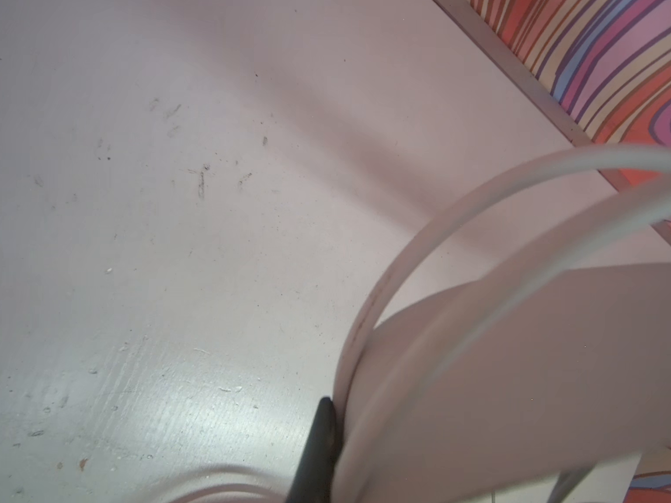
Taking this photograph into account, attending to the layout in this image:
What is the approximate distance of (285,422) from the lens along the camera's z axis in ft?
0.84

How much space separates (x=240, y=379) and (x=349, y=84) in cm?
23.5

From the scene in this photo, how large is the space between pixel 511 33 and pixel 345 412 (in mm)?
359

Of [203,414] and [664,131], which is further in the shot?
[664,131]

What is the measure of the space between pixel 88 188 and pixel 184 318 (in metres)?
0.10

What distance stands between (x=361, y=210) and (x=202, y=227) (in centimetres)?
12.4

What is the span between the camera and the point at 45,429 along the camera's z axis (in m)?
0.20

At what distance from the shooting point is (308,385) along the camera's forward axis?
0.846 feet

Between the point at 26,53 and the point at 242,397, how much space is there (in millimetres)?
245

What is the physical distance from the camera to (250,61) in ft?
0.67

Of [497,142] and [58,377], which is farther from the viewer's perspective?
[497,142]

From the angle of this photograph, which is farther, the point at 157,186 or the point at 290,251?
the point at 290,251

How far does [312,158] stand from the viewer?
0.748 feet

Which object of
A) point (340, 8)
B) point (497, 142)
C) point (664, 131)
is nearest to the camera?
point (340, 8)

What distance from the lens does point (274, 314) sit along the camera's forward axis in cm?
23.7

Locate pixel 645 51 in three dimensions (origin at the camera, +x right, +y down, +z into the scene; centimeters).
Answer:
(27.0, -16.3, 24.9)

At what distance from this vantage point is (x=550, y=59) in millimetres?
293

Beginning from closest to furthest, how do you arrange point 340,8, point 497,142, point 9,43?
point 9,43, point 340,8, point 497,142

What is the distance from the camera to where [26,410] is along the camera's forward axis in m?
0.19

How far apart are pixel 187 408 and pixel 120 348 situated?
64mm

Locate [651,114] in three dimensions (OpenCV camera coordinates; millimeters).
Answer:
(333, -135, 301)

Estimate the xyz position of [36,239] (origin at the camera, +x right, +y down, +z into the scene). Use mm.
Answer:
(-179, -7, 178)

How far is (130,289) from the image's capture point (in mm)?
200
